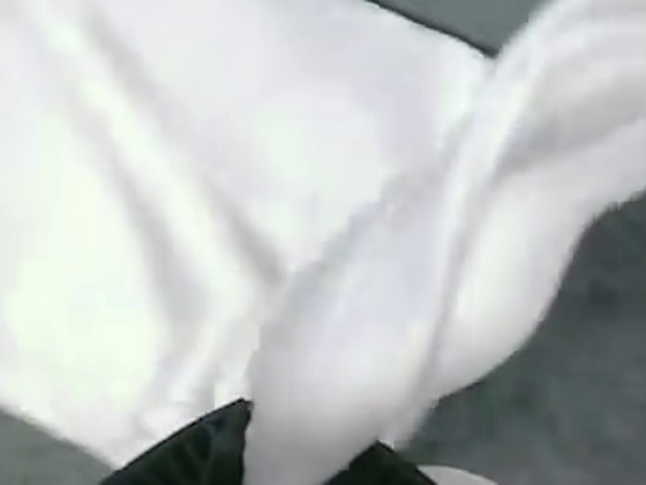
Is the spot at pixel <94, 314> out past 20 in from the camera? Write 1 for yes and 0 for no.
0

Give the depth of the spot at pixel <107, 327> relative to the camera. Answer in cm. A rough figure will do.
Roughly 22 cm.

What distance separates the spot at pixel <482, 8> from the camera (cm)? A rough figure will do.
Roughly 20 cm from the viewpoint.

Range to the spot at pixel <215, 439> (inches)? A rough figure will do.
Depth: 5 in.

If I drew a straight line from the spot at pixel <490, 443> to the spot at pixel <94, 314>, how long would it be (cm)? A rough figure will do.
I get 11 cm.

